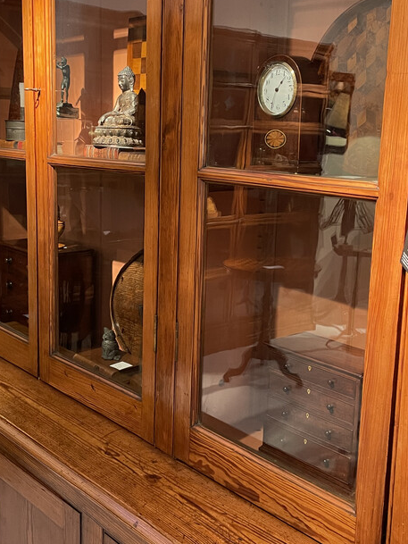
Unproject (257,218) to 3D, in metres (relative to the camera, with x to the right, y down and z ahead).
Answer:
(0.09, -0.09, 1.07)

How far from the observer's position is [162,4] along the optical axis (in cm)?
115

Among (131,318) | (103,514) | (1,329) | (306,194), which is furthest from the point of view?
(1,329)

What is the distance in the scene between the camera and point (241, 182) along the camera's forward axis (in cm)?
106

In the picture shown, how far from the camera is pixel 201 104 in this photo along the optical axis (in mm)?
1102

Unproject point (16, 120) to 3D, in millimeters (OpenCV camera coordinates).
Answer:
(-464, -375, 1605)

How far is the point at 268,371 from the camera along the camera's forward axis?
3.66ft

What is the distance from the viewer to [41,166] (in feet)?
4.94

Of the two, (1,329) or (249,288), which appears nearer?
(249,288)

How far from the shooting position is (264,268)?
3.59 ft

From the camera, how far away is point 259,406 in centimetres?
112

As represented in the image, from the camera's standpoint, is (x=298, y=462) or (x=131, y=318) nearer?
(x=298, y=462)

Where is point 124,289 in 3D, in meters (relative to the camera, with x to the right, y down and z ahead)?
(-0.17, 0.04, 1.40)

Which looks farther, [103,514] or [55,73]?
[55,73]

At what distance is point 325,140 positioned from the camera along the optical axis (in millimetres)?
962

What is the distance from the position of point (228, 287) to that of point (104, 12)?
25.9 inches

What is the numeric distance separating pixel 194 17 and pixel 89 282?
2.16 feet

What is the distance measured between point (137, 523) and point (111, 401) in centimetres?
35

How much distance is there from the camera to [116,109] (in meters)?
1.36

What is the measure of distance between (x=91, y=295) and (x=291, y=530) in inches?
28.1

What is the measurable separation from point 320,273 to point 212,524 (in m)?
0.44

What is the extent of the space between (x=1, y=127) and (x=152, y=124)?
0.63 m

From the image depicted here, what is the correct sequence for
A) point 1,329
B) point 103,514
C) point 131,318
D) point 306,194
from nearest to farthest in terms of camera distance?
point 306,194
point 103,514
point 131,318
point 1,329
